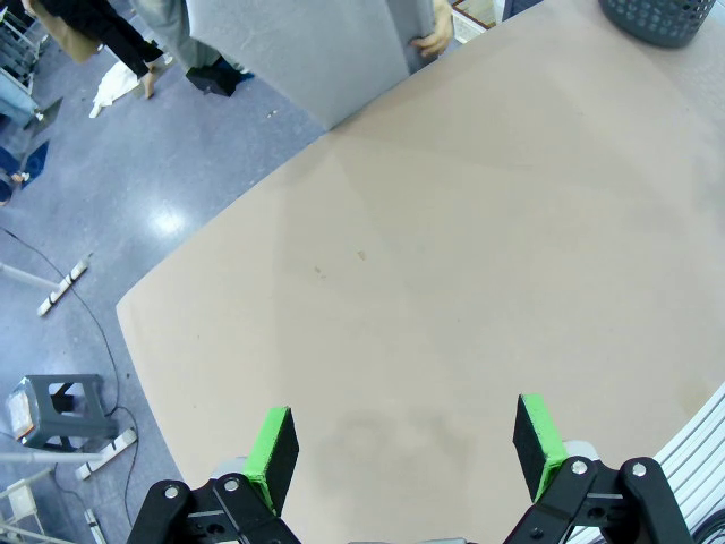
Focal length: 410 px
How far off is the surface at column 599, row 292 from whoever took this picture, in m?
0.40 metres
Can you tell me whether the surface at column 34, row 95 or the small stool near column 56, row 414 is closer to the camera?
the small stool near column 56, row 414
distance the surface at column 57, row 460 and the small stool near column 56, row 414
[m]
0.21 metres
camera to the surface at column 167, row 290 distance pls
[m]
0.55 metres
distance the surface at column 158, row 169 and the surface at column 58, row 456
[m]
1.41 metres
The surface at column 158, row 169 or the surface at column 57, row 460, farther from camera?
the surface at column 158, row 169
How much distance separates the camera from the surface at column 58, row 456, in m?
1.23 metres
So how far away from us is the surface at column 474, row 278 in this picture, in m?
0.45 metres
